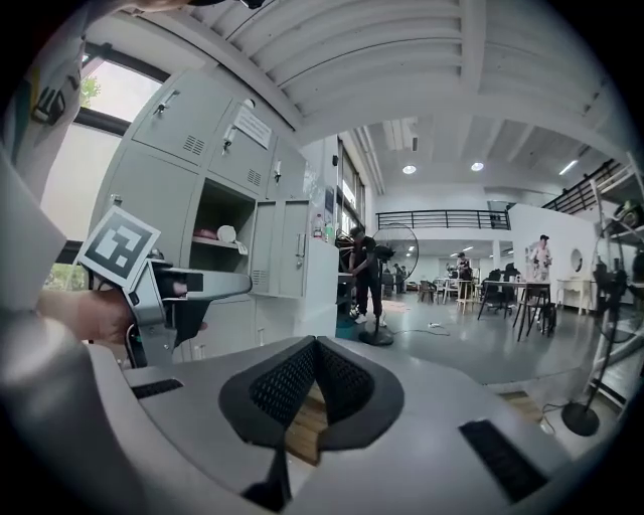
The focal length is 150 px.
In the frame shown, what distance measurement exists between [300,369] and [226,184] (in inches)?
25.76

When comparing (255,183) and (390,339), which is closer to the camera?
(255,183)

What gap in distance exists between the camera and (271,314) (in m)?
0.725

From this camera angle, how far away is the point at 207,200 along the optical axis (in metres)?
0.641

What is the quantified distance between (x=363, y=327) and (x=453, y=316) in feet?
5.124

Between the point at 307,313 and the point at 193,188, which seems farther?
the point at 307,313

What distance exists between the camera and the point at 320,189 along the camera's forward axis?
4.130ft

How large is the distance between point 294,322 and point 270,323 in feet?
0.658

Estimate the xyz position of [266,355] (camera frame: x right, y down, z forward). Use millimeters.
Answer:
(-30, 54, 77)

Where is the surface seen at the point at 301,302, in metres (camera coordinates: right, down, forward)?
(-0.111, 0.251, 0.922)

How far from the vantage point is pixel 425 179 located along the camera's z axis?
3.738m

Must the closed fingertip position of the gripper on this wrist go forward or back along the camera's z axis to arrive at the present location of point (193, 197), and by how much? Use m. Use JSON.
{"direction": "forward", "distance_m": 0.292}

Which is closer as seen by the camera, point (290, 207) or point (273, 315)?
point (290, 207)

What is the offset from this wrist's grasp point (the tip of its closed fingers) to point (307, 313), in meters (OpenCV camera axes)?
(-0.067, 0.269, 0.815)

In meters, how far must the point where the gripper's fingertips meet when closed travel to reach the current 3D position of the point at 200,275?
0.121

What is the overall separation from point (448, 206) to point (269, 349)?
17.195 feet

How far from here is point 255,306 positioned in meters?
0.643

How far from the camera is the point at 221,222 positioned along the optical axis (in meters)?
0.732

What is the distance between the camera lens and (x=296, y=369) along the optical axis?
8.1 centimetres

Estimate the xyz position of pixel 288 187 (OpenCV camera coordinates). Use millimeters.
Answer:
(-176, -424, 806)

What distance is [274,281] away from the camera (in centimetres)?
61.9

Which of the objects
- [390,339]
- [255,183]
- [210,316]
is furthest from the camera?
[390,339]

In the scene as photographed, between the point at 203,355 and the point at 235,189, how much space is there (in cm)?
65.1

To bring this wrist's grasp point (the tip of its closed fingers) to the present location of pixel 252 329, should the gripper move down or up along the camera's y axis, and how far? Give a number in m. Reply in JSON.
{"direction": "down", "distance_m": 0.253}

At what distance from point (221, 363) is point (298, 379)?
0.048 m

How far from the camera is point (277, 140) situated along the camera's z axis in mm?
695

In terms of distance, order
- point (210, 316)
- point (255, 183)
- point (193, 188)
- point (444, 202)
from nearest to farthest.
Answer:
point (193, 188) → point (210, 316) → point (255, 183) → point (444, 202)
